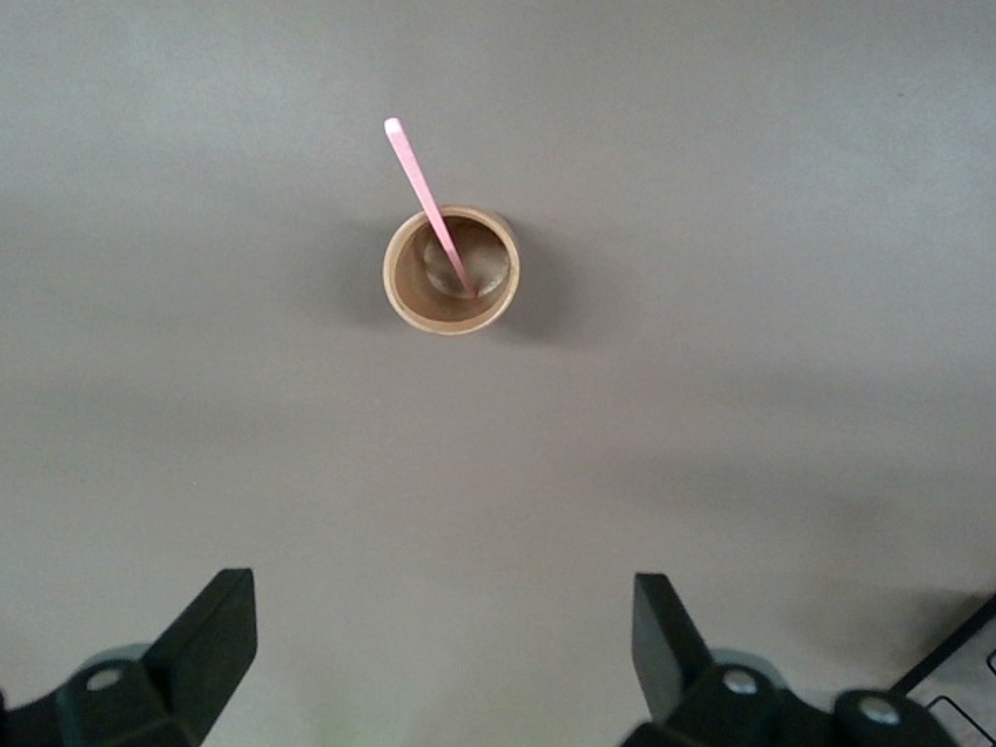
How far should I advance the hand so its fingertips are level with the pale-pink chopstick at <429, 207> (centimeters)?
Approximately 22.2 cm.

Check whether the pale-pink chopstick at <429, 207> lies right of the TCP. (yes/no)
No.

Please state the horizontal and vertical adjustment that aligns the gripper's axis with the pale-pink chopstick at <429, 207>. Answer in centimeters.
Left: 2.4 cm and up: 11.9 cm.

